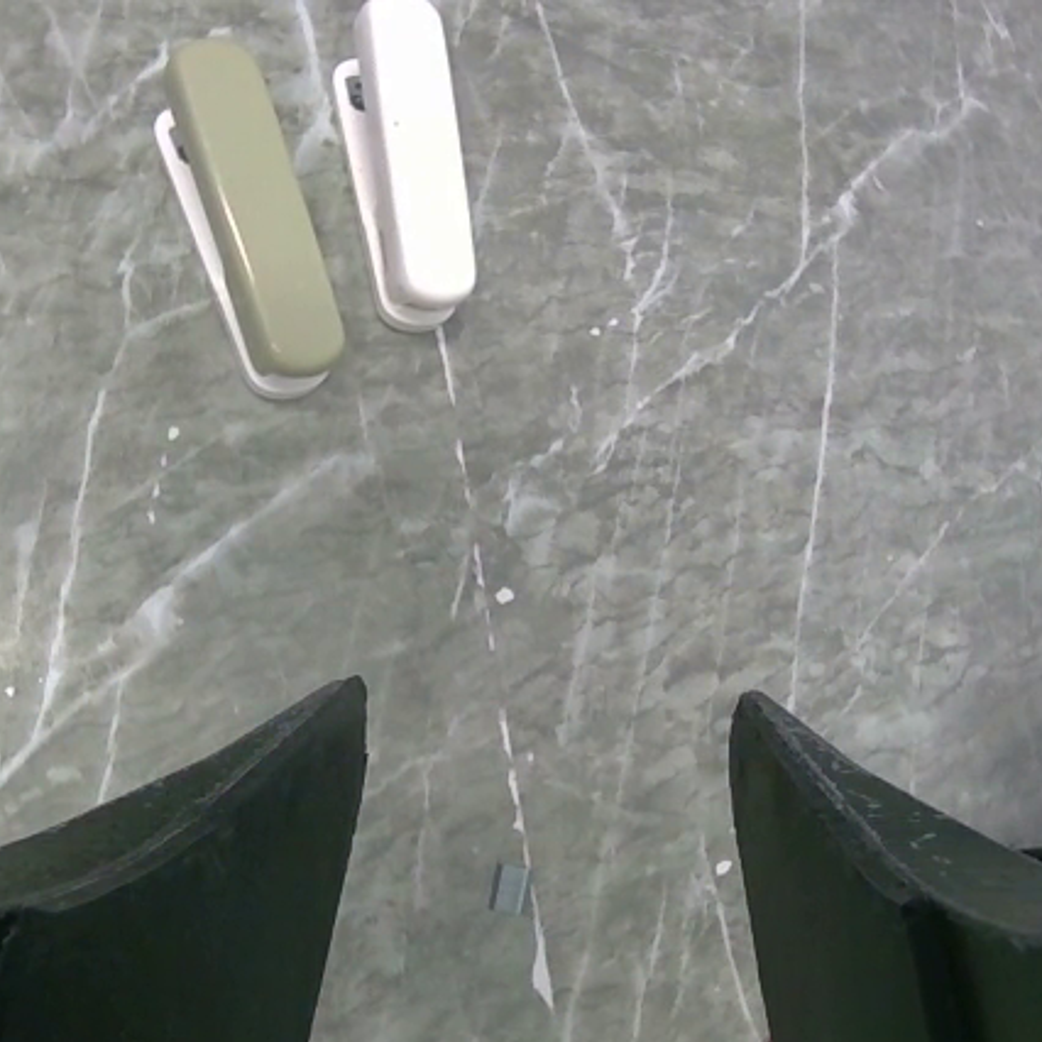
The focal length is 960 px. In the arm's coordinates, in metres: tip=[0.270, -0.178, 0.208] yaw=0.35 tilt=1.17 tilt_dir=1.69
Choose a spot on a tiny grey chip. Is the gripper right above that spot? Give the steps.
Tiny grey chip: pixel (507, 891)
Going straight down, the gripper lands at: (283, 760)
Offset right in the picture ~ 0.082 m
Offset up in the picture ~ -0.043 m
Picture right, in the arm's axes = (cos(yaw), sin(yaw)) = (cos(0.35), sin(0.35)) = (0.939, 0.343)
Picture up, in the arm's axes = (-sin(yaw), cos(yaw)) = (-0.343, 0.939)
Move = offset right * picture right + offset up * picture up = 0.082 * (0.939, 0.343) + (-0.043) * (-0.343, 0.939) = (0.092, -0.012) m
Goal = tip + move = (0.270, -0.178) + (0.092, -0.012) = (0.362, -0.190) m
Distance to move = sqrt(0.092**2 + (-0.012)**2) = 0.093 m
Lined up (within 0.02 m)? 0.093 >= 0.02, so no
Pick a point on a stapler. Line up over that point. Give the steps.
Stapler: pixel (221, 135)
Going straight down, the gripper lands at: (283, 760)
Offset right in the picture ~ -0.045 m
Offset up in the picture ~ 0.185 m
Picture right, in the arm's axes = (cos(yaw), sin(yaw)) = (cos(0.35), sin(0.35)) = (0.939, 0.343)
Picture up, in the arm's axes = (-sin(yaw), cos(yaw)) = (-0.343, 0.939)
Move = offset right * picture right + offset up * picture up = -0.045 * (0.939, 0.343) + 0.185 * (-0.343, 0.939) = (-0.106, 0.158) m
Goal = tip + move = (0.270, -0.178) + (-0.106, 0.158) = (0.164, -0.020) m
Distance to move = sqrt((-0.106)**2 + 0.158**2) = 0.190 m
Lined up to begin with (within 0.02 m)? 0.190 >= 0.02, so no
